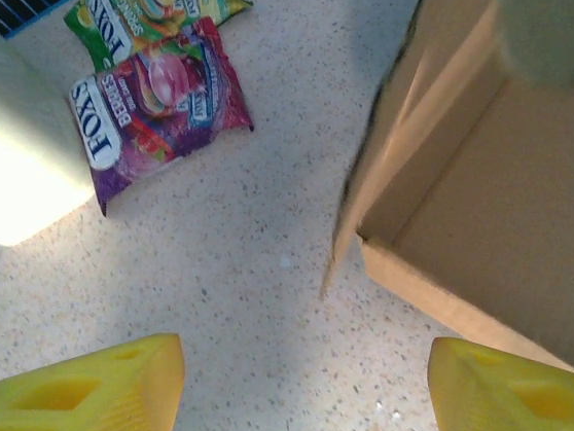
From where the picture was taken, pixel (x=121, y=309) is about 31 centimetres away.
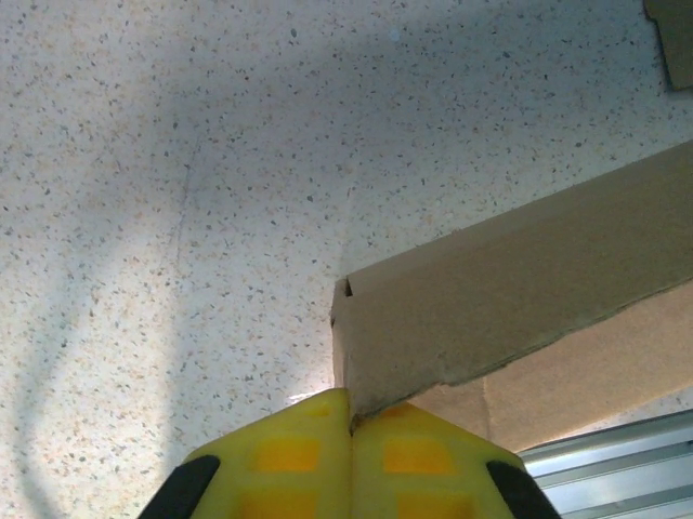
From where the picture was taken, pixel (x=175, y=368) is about 27 centimetres away.
